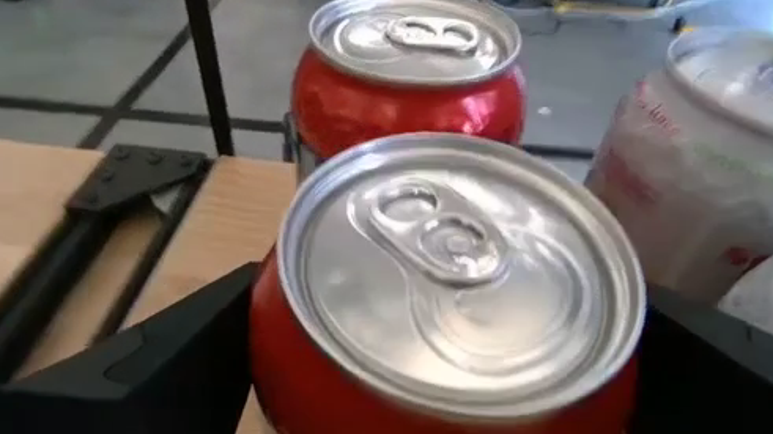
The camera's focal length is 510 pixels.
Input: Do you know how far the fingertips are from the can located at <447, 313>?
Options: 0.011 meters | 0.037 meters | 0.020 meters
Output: 0.037 meters
